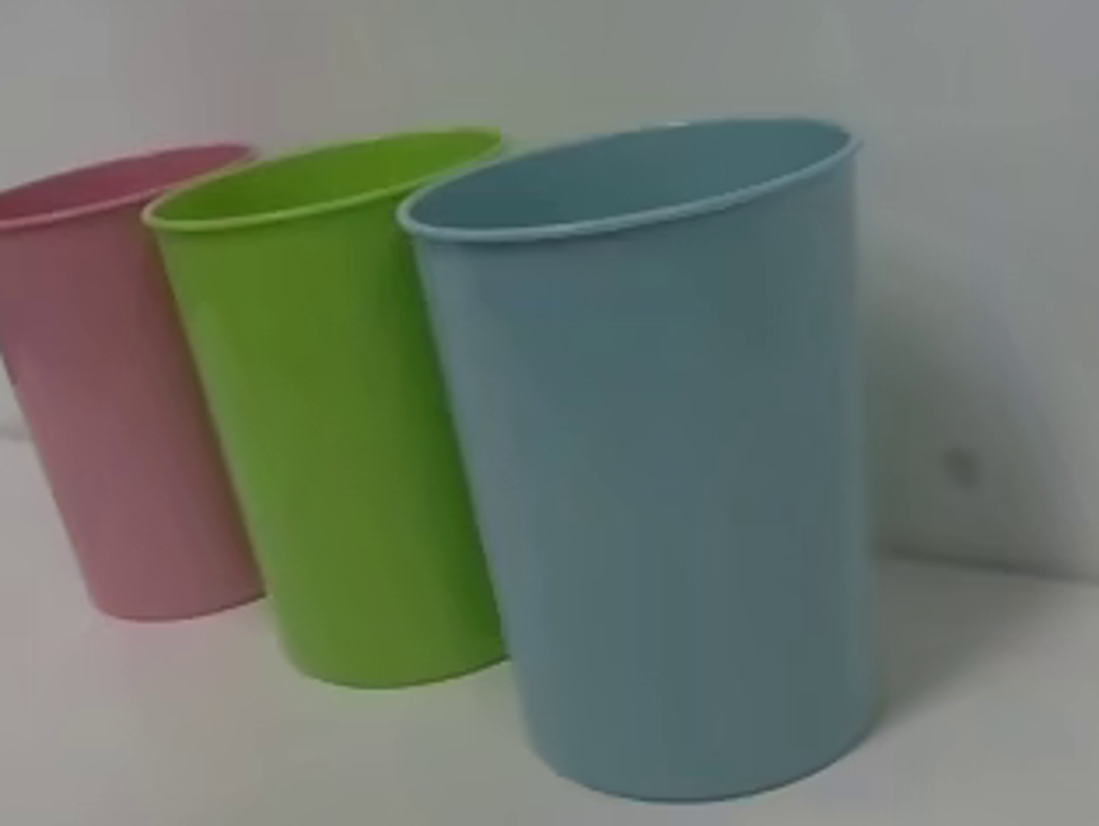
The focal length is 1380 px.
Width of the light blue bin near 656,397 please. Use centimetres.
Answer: That'd be about 14.0 centimeters.
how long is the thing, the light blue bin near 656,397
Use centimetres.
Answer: It's about 26.4 centimeters long.
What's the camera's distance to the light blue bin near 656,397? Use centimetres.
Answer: Its depth is about 44.3 centimeters.
